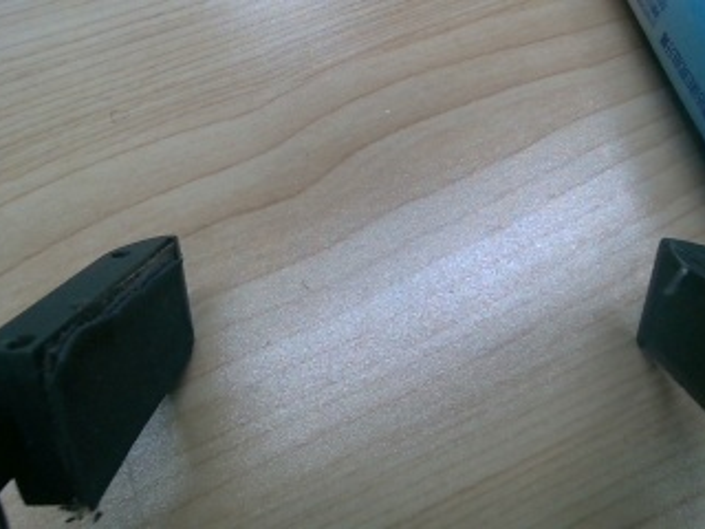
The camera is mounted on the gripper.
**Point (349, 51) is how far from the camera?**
130 millimeters

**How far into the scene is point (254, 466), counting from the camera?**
91 millimeters

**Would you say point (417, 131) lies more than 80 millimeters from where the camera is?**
yes

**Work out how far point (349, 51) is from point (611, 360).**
101 millimeters

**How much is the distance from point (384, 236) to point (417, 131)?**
30 millimeters

